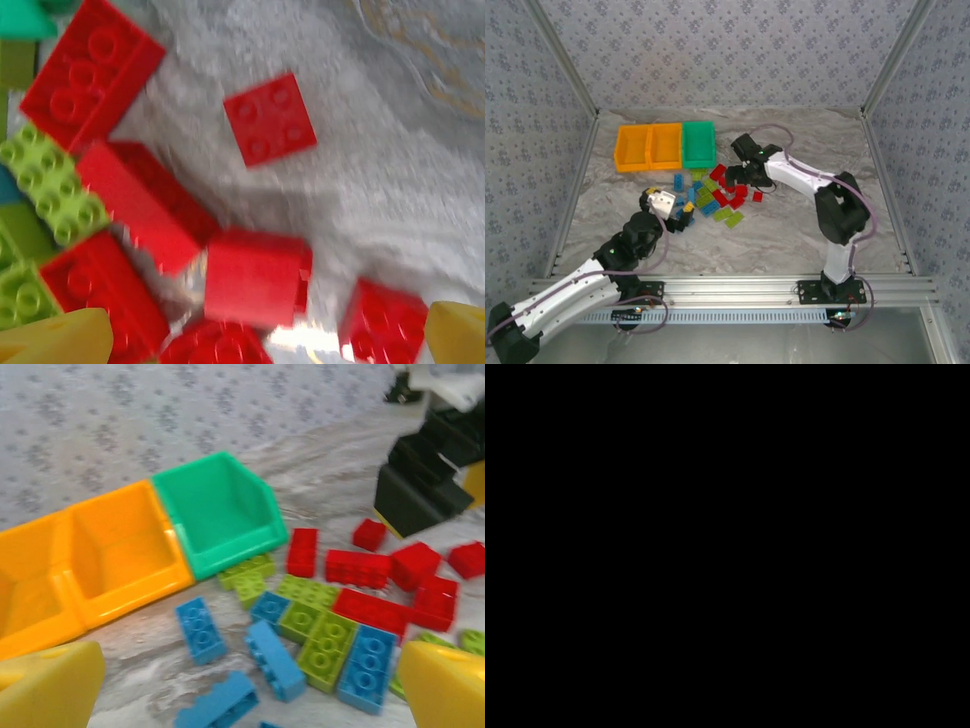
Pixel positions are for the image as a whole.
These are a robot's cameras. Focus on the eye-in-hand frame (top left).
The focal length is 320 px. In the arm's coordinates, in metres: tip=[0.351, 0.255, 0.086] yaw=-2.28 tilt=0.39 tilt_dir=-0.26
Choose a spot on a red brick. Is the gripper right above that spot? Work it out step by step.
Red brick: at (255, 281)
Spot straight below the gripper: (283, 280)
Error right in the image ≈ -0.011 m
Error up in the image ≈ -0.001 m
Image right, in the arm's axes = (cos(yaw), sin(yaw)) = (cos(-2.28), sin(-2.28)) = (-0.651, -0.759)
Image up, in the arm's axes = (-sin(yaw), cos(yaw)) = (0.759, -0.651)
Move = error right × image right + error up × image up = -0.011 × (-0.651, -0.759) + (-0.001) × (0.759, -0.651) = (0.006, 0.009) m
New position = tip + move = (0.351, 0.255) + (0.006, 0.009) = (0.357, 0.264) m
Distance to move = √(0.006² + 0.009²) = 0.011 m
Lined up (within 0.02 m)? 0.011 < 0.02, so yes
